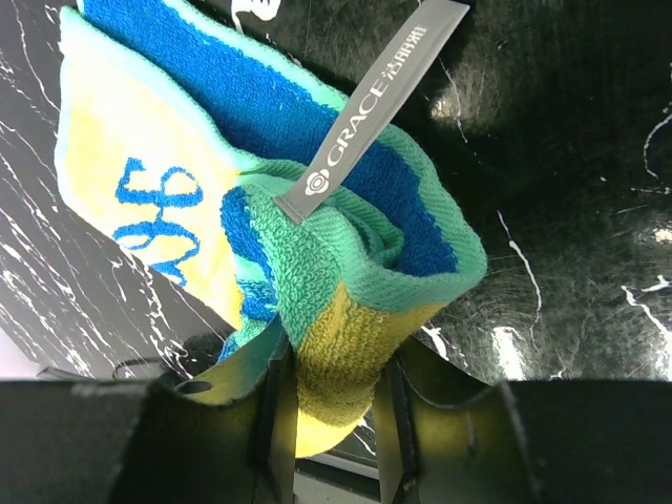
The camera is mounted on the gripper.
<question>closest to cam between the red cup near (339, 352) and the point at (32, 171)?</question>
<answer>No red cup in this image.</answer>
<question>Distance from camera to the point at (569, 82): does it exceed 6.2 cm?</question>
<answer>Yes.</answer>
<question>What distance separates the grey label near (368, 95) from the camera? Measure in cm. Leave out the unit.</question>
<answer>10.3</answer>
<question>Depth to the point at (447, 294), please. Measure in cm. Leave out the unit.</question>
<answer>9.3</answer>
